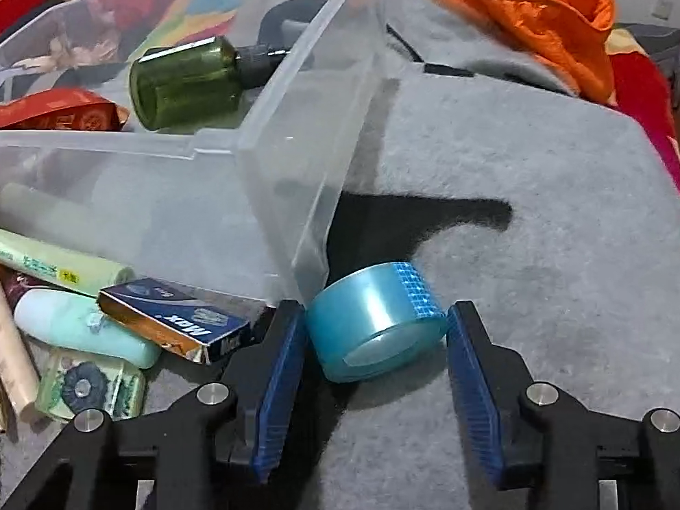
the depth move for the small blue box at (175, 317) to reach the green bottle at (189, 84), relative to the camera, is farther
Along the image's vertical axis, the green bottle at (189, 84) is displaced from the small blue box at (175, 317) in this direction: up.
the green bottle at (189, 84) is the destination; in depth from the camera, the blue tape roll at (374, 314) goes farther
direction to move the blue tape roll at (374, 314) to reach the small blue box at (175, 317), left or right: left
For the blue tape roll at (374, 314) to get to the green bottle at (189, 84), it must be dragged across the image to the left.
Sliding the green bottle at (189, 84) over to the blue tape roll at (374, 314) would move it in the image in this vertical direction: down.
